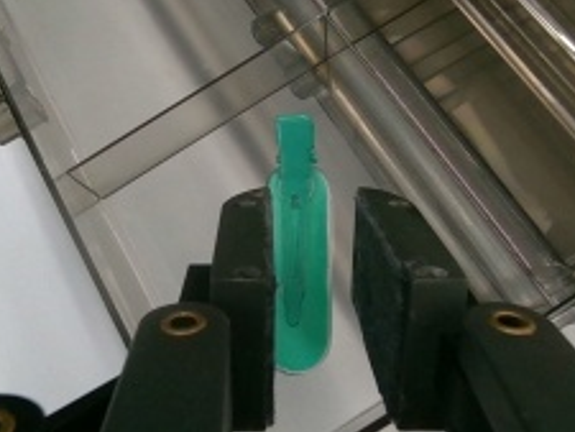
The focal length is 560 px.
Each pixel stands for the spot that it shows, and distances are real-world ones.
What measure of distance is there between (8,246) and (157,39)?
0.099 metres

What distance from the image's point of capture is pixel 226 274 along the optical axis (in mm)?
77

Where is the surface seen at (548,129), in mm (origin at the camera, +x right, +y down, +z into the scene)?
(90, -30, 194)

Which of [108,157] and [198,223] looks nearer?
[108,157]

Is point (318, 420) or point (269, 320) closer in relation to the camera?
point (269, 320)

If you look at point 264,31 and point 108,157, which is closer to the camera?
point 108,157

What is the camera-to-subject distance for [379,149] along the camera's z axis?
0.183m

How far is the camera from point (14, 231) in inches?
7.90

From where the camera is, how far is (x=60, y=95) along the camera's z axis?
217 mm

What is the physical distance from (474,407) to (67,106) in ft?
0.637

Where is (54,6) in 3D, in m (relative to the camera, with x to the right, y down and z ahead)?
(-0.099, -0.090, 0.232)

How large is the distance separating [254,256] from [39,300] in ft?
0.459

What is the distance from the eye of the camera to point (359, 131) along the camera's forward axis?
0.189 m

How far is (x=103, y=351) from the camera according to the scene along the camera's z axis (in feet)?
0.608

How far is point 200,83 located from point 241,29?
29 millimetres

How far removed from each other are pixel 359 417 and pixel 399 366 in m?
0.099

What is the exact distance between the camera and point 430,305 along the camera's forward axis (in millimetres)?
74

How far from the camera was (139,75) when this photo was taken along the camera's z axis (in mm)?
218

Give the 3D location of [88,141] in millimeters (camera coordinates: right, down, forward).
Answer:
(-77, -29, 210)

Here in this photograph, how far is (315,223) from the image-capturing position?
0.096 metres

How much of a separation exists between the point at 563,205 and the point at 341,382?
0.307 ft

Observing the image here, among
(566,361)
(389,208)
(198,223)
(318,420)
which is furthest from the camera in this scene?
(198,223)

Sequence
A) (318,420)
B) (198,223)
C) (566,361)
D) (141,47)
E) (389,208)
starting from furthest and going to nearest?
(141,47), (198,223), (318,420), (389,208), (566,361)
